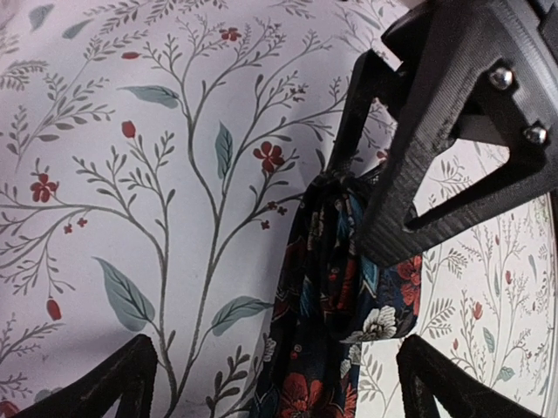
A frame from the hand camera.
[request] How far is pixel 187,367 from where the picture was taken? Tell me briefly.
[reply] About 9.8 cm from the camera.
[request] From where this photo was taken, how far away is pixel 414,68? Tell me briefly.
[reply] Roughly 11.3 cm.
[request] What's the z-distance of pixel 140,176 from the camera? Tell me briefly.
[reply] Roughly 11.8 cm.
